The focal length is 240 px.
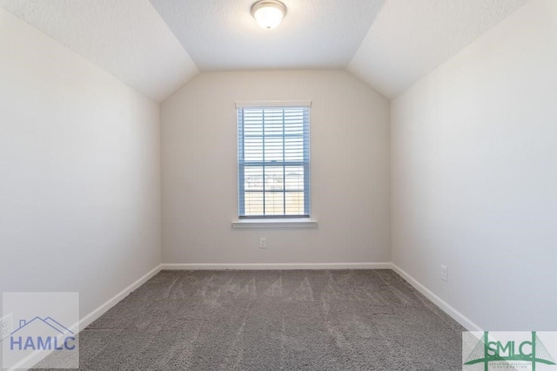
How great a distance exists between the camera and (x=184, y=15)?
210 cm

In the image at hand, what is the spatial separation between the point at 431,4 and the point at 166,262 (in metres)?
3.78

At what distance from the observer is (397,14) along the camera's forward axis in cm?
201

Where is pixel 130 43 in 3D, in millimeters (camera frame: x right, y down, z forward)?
(-1309, -1256, 2156)

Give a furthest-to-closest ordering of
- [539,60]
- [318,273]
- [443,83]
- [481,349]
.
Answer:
[318,273]
[443,83]
[481,349]
[539,60]

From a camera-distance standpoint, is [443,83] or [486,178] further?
[443,83]

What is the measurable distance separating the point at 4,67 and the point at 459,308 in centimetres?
356

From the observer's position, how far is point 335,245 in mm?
3219

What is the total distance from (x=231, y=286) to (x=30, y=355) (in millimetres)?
1574

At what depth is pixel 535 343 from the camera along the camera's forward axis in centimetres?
140

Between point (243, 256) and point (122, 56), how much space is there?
2529 mm

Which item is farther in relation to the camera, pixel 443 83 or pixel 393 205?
pixel 393 205

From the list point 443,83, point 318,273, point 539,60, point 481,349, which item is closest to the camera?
point 539,60

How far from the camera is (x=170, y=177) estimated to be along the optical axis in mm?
3230

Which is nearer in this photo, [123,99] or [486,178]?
[486,178]

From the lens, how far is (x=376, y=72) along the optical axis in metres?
2.87

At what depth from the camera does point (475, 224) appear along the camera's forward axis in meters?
1.82

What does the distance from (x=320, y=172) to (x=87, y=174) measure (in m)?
2.45

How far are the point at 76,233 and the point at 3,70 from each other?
3.80ft

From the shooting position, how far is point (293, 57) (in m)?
2.86

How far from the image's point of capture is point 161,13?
2.05m

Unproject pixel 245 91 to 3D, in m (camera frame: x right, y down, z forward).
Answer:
(-0.43, -1.22, 3.19)

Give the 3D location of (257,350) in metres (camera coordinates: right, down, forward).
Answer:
(-0.15, 1.13, 1.68)
